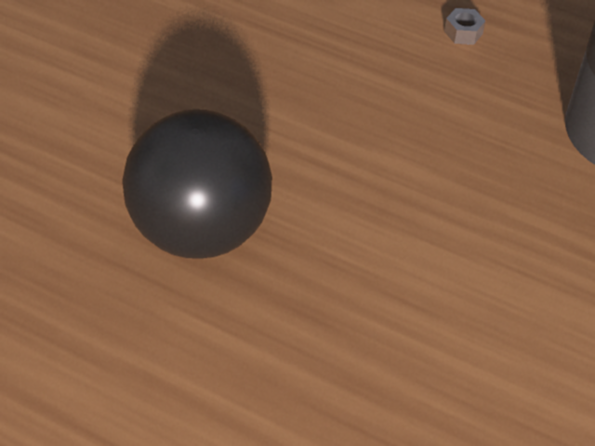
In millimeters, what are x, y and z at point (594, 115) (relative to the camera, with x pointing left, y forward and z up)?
(-124, 452, 45)

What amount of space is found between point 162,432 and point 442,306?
4.60 inches

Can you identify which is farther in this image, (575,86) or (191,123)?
(575,86)

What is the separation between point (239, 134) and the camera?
0.398 meters

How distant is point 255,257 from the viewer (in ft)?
1.400

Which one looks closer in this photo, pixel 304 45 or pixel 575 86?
pixel 575 86

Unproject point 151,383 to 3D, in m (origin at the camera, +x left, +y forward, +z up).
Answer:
(0.053, 0.389, -0.058)

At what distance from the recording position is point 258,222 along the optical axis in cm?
40.6

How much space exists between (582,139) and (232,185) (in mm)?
166

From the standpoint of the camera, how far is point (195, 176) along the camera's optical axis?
1.260 ft

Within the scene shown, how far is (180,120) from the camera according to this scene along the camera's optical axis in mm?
396

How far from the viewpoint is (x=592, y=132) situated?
17.99 inches

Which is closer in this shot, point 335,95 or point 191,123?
point 191,123

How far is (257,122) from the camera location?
18.70 inches

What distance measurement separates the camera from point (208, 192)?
1.263ft

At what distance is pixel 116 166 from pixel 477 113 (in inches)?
6.33

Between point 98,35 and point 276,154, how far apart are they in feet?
0.368
